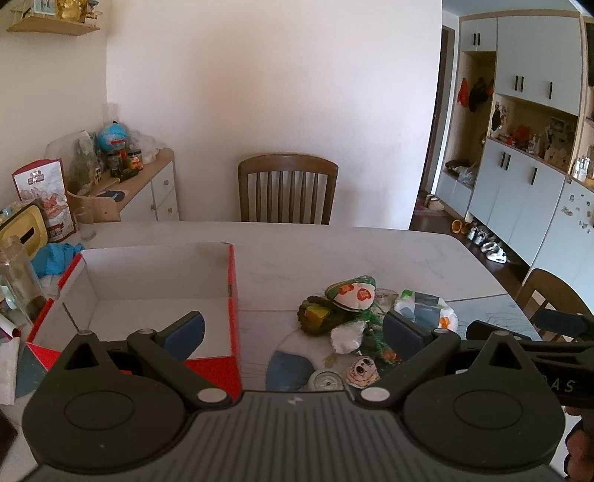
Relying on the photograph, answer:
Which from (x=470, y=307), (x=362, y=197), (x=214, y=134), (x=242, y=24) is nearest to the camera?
(x=470, y=307)

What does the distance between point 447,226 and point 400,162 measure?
1528mm

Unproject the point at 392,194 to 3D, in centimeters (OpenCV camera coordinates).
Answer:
(44.9, -26.1, 122.5)

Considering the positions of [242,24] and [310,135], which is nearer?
[242,24]

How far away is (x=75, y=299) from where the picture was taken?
0.31 meters

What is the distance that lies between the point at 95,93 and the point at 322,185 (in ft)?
3.31

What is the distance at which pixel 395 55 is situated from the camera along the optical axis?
2.790 feet

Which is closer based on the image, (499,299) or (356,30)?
(499,299)

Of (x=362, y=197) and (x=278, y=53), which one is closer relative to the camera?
(x=278, y=53)

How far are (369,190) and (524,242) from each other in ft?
4.31

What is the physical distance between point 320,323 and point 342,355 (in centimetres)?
5.3

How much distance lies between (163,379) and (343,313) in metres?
0.33

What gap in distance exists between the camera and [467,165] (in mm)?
2288

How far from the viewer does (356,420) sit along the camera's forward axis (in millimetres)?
51

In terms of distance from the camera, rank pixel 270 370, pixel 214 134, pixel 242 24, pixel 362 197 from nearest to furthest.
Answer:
pixel 270 370, pixel 242 24, pixel 214 134, pixel 362 197

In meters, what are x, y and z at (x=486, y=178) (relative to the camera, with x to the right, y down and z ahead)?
(1.554, -0.590, 1.838)

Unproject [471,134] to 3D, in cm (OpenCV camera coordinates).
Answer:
(173.2, -115.6, 218.4)

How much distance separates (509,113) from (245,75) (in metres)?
2.28

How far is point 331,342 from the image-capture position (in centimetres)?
37.0

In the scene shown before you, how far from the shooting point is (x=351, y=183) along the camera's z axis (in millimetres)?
1185

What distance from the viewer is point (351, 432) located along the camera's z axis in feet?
0.16

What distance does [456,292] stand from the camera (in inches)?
20.64

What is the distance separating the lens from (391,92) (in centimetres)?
94.6
